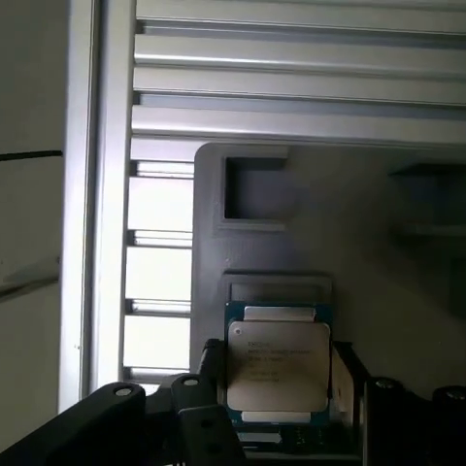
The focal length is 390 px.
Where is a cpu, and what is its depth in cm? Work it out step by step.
Position in the image: (279, 373)
Edges: (274, 422), (276, 305)
Size in pixels = √((276 − 274)² + (422 − 305)²) = 117 px
Actual size ≈ 4.8 cm
Depth = focal length × actual size / size in pixels = 390 × 4.8 / 117 = 16.0 cm
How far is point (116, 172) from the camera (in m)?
0.22
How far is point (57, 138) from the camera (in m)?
1.01
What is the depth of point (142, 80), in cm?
21.5
